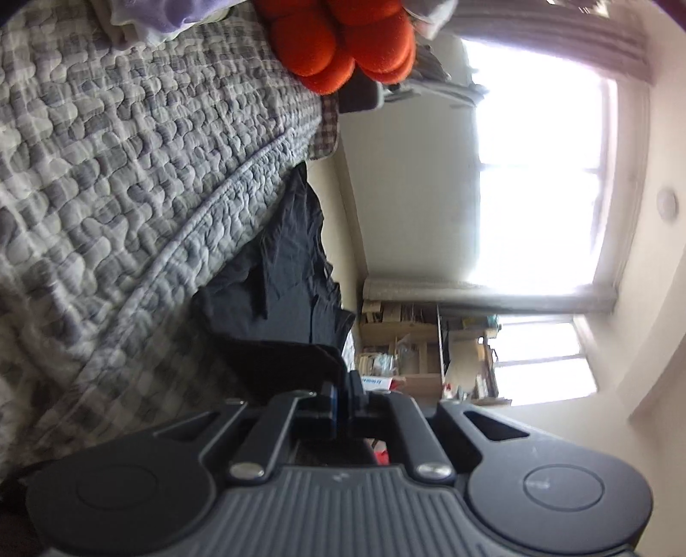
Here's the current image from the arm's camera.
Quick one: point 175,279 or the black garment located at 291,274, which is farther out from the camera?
the black garment located at 291,274
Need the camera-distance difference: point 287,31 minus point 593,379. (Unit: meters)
-1.85 metres
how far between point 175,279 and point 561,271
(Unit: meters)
3.25 metres
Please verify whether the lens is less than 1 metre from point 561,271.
no
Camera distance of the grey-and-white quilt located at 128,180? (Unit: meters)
0.18 metres
